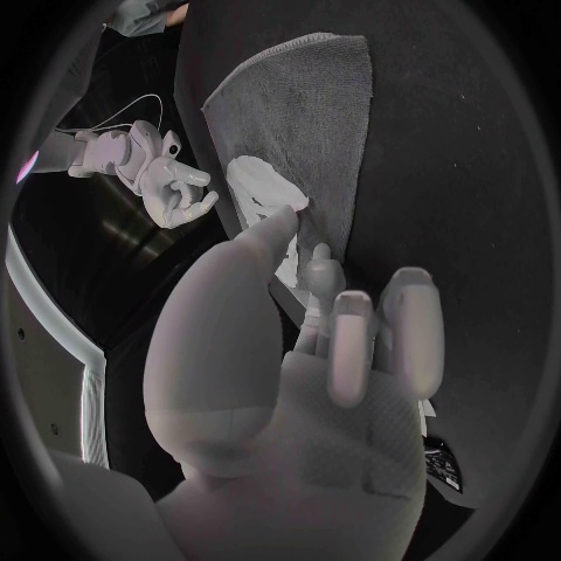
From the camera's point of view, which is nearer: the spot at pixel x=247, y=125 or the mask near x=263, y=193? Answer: spot at pixel x=247, y=125
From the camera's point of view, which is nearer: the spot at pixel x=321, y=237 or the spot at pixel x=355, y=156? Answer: spot at pixel x=355, y=156
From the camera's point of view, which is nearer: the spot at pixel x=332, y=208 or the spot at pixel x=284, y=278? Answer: spot at pixel x=332, y=208
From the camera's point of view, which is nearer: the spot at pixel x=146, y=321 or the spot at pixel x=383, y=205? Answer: spot at pixel x=383, y=205
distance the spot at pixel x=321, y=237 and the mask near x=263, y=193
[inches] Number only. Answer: 4.1
